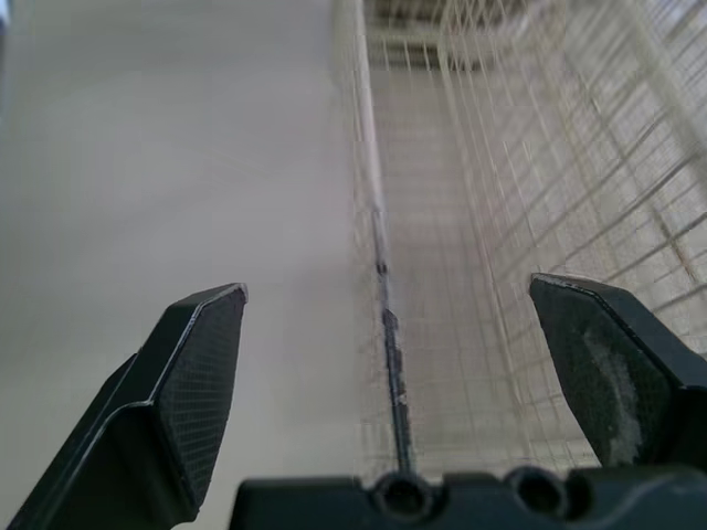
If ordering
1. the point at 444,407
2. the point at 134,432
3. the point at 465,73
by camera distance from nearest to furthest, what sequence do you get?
the point at 134,432 < the point at 444,407 < the point at 465,73

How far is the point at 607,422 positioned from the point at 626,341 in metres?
0.015

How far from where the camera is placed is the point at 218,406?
8.1 cm

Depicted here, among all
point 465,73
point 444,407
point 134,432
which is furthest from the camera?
point 465,73

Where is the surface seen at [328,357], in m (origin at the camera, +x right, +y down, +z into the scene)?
(-0.013, 0.045, 0.213)

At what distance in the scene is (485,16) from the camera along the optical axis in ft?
0.867

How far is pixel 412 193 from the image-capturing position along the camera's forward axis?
0.264 m

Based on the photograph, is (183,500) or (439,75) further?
(439,75)

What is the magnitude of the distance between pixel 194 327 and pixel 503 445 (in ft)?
0.603

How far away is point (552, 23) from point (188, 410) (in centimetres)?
30.4

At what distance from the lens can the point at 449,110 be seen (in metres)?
0.294

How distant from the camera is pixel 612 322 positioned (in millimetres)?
69

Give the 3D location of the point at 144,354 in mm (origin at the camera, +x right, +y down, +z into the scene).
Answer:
(-32, 14, 65)

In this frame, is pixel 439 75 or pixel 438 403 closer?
pixel 438 403

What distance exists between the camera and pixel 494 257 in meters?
0.252

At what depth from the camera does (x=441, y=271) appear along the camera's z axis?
0.244 meters

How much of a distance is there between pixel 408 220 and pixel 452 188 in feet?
0.126

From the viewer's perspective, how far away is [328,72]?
0.295 metres

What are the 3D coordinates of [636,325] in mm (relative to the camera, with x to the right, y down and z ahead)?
(44, 9, 67)

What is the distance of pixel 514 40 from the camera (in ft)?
0.908

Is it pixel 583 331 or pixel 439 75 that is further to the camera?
pixel 439 75

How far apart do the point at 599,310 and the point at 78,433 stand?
0.265ft

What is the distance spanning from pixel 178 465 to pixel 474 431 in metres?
0.176
